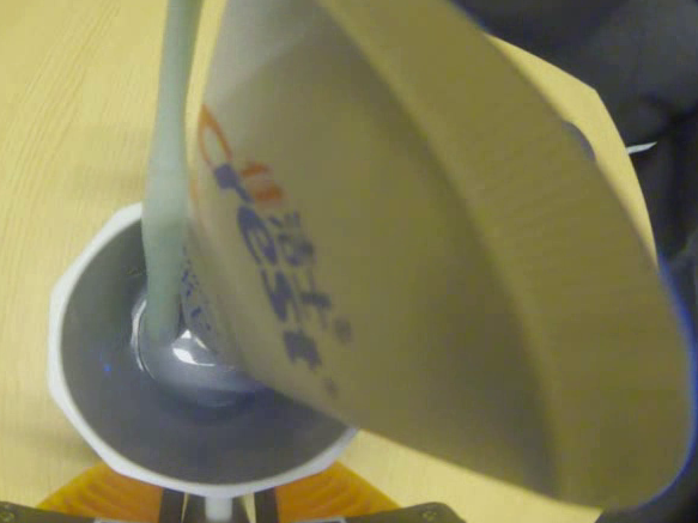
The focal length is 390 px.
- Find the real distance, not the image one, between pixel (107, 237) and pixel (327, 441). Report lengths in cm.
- 7.6 centimeters
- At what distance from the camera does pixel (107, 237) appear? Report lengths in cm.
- 7.3 centimeters
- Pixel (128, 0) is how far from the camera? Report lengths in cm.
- 20.2 centimeters
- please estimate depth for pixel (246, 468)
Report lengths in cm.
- 8.2 centimeters
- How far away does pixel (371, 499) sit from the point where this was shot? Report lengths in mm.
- 83 millimeters
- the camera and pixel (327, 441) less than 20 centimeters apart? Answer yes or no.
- yes
